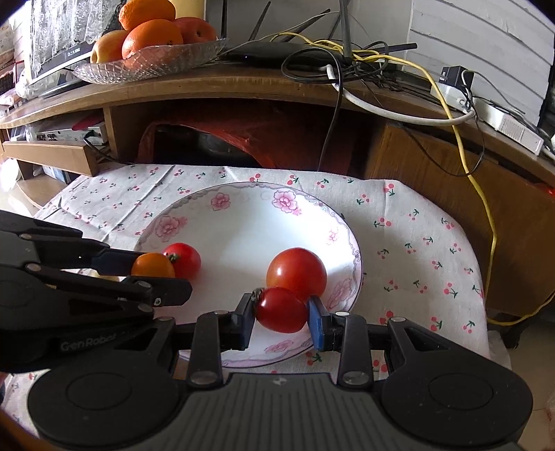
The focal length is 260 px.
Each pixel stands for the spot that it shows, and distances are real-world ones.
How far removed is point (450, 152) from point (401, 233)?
0.372ft

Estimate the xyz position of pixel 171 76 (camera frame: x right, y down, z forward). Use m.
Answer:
(-0.139, -0.212, 0.262)

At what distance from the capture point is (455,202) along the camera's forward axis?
0.871 ft

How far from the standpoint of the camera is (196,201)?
0.801ft

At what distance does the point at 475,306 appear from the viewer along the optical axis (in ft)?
0.609

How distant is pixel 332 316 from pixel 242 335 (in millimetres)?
39

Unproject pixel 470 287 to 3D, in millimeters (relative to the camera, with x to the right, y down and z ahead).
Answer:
(188, 46, 201)

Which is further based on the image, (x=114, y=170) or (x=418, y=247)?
(x=114, y=170)

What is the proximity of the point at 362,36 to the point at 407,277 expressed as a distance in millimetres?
565

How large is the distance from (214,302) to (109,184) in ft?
0.900

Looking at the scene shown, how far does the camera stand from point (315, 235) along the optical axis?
0.768 ft

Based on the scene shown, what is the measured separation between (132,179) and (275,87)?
0.779 feet

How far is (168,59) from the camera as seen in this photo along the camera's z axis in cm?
23.4

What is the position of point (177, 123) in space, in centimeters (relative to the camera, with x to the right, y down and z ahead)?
(-16.5, -18.9, 36.3)

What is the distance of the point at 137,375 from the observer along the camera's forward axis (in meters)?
0.050

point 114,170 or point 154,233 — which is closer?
point 154,233

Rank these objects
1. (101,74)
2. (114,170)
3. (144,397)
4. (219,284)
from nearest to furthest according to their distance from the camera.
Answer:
(144,397), (219,284), (101,74), (114,170)

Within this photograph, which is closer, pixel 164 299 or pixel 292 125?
pixel 164 299

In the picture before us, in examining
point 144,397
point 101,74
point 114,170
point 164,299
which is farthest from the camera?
point 114,170

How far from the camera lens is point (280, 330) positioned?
0.140 metres

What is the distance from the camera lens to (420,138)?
0.777 ft

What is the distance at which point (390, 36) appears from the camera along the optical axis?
0.420 m

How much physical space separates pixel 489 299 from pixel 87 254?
0.512 metres
